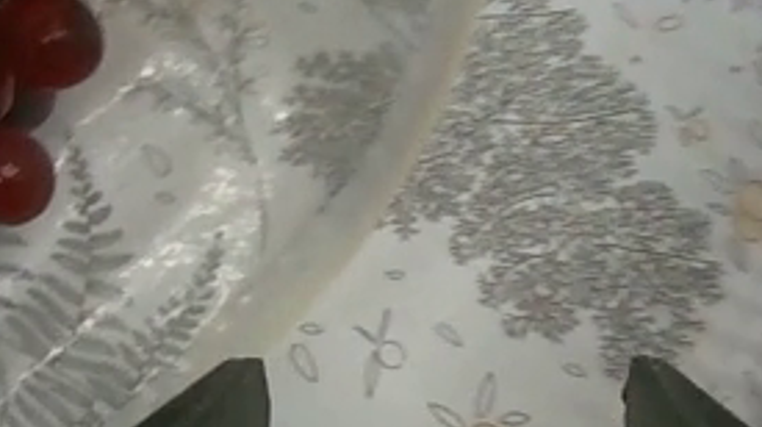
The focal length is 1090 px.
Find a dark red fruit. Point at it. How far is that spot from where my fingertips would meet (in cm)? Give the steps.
Where the fingertips would meet: at (442, 385), depth ≈ 14.9 cm
Dark red fruit: at (54, 45), depth ≈ 21.5 cm
Forward = object depth - fingertip depth = 21.5 - 14.9 = 6.6 cm
Right of the fingertips ≈ -7.7 cm
Down from the fingertips ≈ -5.9 cm
Distance = √(forward² + right² + down²) = √(6.6² + (-7.7)² + (-5.9)²) = 11.7 cm
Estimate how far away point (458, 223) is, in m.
0.271
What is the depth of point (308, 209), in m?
0.265
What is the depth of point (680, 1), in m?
0.291
